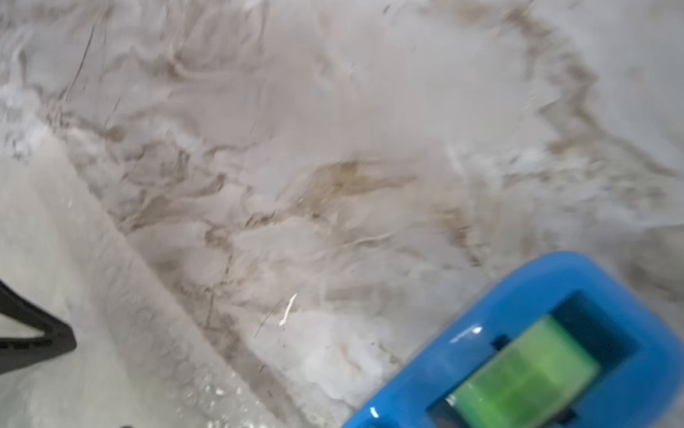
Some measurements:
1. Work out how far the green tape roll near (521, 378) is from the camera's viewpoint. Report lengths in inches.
5.0
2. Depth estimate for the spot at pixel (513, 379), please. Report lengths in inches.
5.0
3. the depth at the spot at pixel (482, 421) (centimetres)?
13.2
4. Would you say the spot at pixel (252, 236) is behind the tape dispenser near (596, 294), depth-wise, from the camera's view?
Yes
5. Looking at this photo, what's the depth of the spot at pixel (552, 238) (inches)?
7.7
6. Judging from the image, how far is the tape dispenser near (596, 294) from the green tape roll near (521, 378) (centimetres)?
3.8
